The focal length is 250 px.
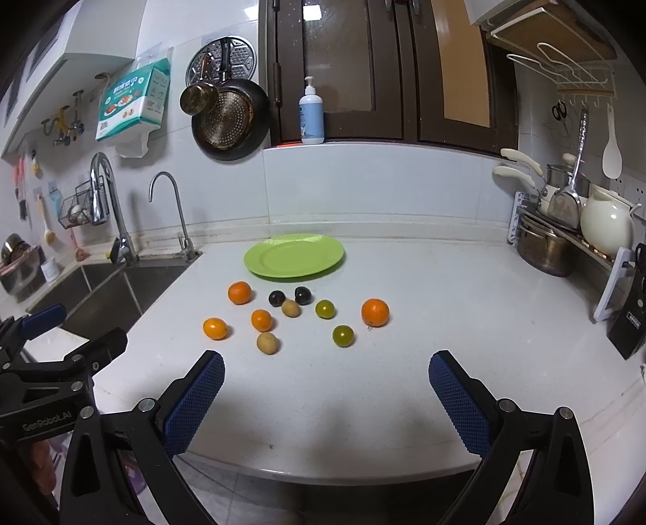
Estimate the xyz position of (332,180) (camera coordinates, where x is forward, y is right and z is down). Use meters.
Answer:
(0.589, 0.015, -0.243)

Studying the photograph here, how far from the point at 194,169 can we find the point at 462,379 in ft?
2.422

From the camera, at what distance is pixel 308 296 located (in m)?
0.392

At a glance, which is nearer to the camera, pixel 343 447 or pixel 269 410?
pixel 343 447

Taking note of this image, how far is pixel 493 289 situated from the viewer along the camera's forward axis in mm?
412

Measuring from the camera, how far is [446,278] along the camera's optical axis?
1.491ft

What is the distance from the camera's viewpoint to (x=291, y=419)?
0.225 metres

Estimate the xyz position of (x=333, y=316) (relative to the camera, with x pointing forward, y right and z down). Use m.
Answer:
(0.372, 0.010, 0.058)

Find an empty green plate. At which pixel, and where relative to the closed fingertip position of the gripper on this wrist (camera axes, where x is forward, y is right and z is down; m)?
(294, 255), offset (0.426, -0.073, -0.086)

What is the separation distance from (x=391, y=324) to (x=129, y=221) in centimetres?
89.4

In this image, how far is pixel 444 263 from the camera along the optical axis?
1.667 feet

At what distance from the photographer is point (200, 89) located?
39.0cm

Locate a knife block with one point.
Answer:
(630, 323)

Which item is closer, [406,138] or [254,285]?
[254,285]

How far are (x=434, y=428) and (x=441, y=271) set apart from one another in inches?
13.70

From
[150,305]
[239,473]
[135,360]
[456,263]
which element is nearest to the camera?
[239,473]

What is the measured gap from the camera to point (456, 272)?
47.3cm

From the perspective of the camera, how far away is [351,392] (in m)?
0.254

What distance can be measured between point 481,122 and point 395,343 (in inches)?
26.97
